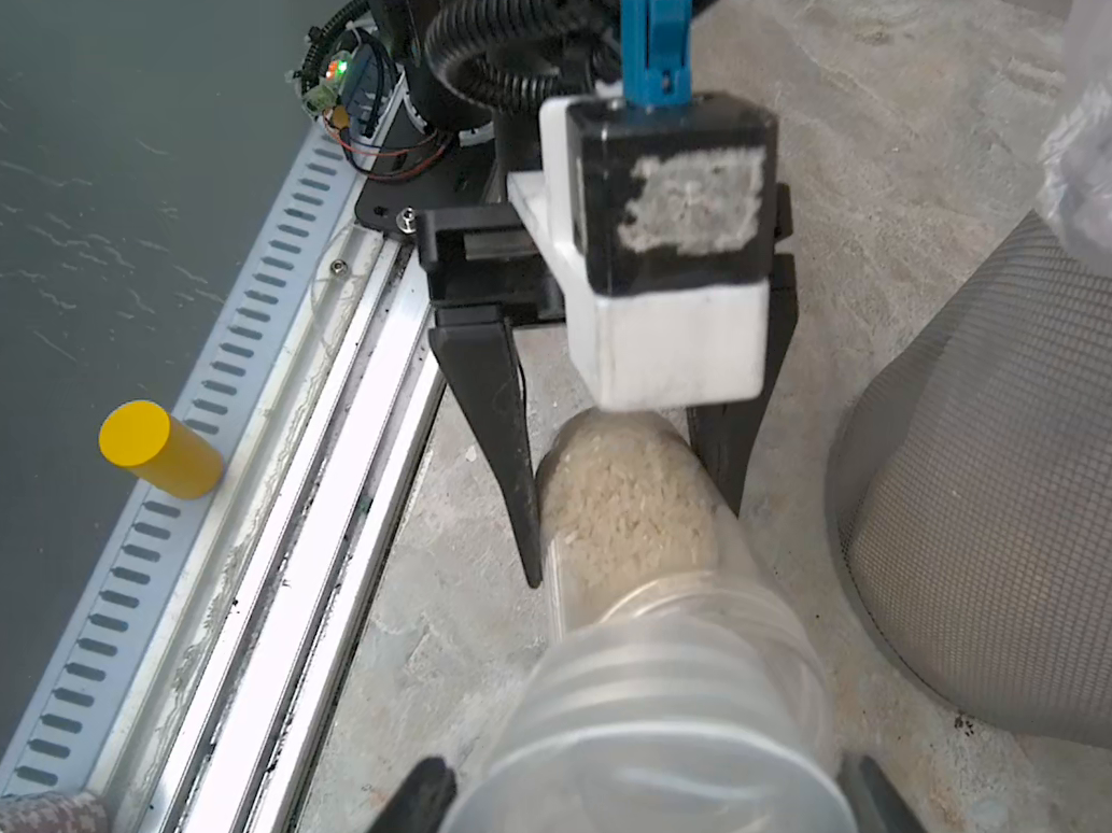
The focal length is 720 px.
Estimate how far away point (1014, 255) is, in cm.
25.2
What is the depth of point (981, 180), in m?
0.539
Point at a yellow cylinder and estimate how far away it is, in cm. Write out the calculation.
Position in the image: (149, 443)
Edges: (107, 418), (217, 479)
Apparent size = sqrt((217 - 107)^2 + (479 - 418)^2) = 126 px
Physical size: about 5.8 cm
Depth = focal length * physical size / apparent size = 720 * 5.8 / 126 = 33.1 cm
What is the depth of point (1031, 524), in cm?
24.7
